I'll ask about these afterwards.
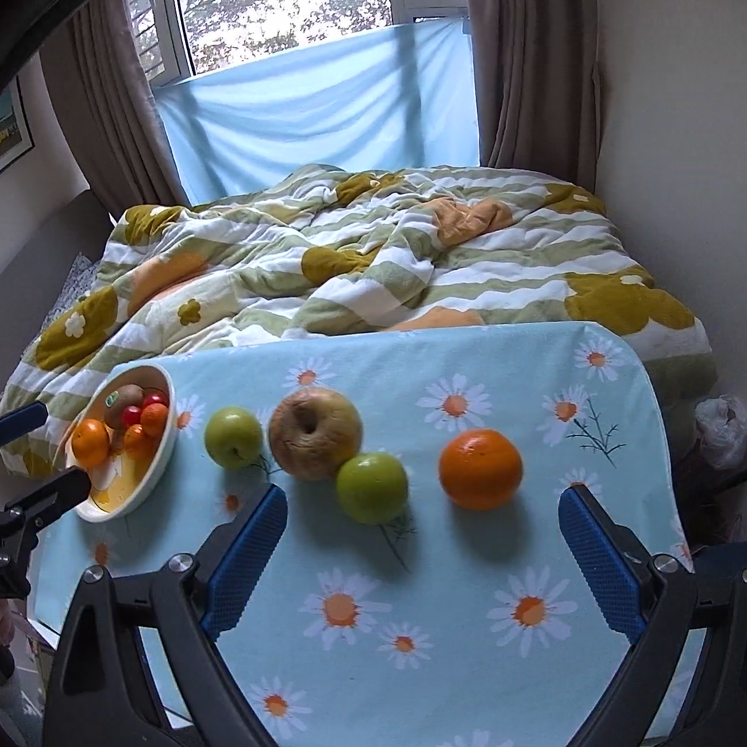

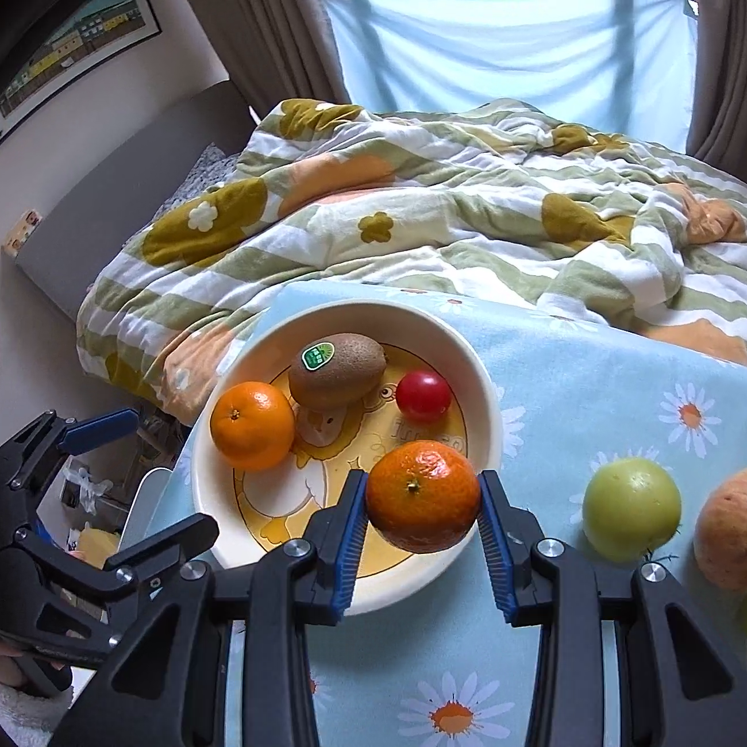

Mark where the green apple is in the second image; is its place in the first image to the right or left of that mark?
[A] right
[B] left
B
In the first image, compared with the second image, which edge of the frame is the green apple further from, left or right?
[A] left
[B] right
B
